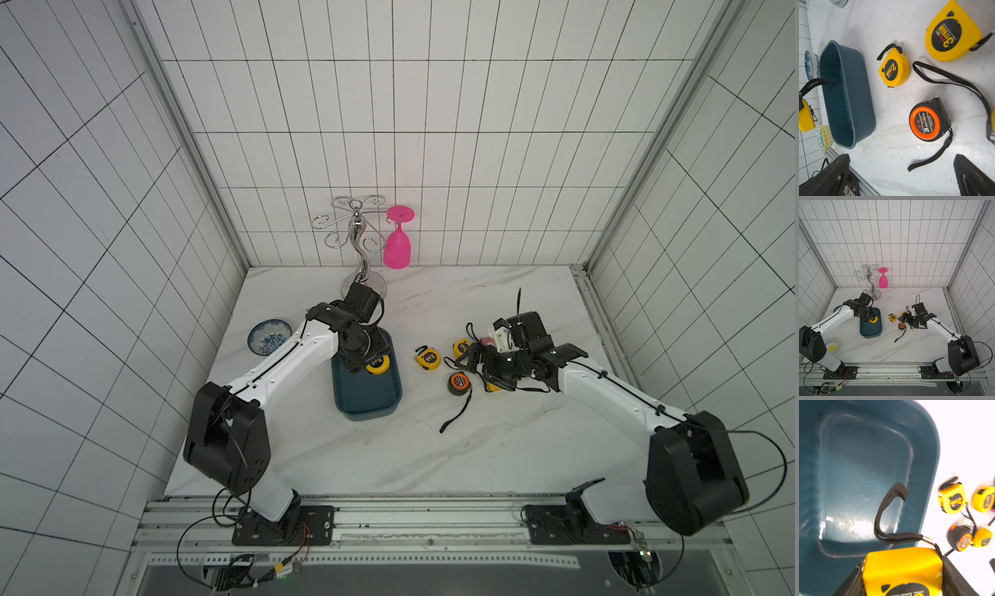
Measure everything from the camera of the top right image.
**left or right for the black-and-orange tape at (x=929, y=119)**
The black-and-orange tape at (x=929, y=119)? right.

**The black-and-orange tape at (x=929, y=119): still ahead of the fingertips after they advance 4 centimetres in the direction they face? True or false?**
true

